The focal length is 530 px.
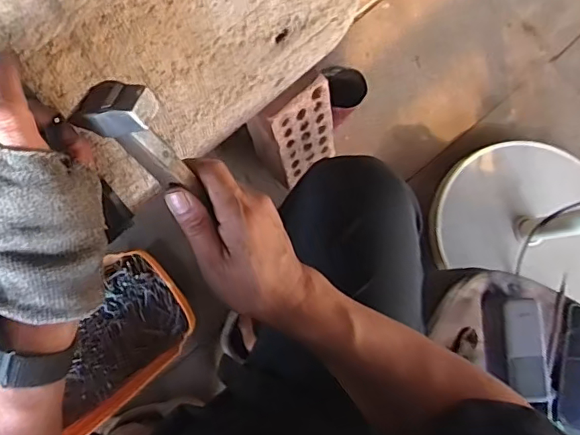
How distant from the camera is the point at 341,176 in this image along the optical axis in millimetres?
585

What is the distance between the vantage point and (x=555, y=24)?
1.11 meters

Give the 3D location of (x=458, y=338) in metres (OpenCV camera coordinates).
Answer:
(0.220, 0.162, 0.761)

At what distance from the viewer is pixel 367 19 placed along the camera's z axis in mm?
1062

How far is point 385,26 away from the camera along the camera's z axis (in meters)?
1.06

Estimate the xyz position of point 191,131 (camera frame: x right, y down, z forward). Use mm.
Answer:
(-95, -82, 492)

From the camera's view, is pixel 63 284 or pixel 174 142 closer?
pixel 63 284

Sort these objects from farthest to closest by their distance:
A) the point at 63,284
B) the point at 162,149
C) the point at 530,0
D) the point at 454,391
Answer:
the point at 530,0 > the point at 454,391 > the point at 162,149 > the point at 63,284

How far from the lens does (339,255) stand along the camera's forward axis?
55.1 cm

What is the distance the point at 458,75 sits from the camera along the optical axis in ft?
3.53

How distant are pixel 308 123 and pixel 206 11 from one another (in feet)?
1.44

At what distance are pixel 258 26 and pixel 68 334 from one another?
29.7 cm

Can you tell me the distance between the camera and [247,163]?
0.98 m

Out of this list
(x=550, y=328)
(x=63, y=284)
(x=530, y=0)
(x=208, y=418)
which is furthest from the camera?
(x=530, y=0)

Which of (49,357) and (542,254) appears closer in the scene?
(49,357)

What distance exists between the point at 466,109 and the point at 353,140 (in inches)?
8.74

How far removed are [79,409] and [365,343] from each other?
0.28m

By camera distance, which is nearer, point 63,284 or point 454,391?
point 63,284

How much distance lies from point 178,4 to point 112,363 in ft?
1.14

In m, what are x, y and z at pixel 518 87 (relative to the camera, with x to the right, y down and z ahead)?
(0.424, -0.248, 1.087)

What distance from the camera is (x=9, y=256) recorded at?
0.965 feet

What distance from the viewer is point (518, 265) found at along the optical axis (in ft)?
3.31

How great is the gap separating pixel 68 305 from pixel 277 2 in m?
0.30
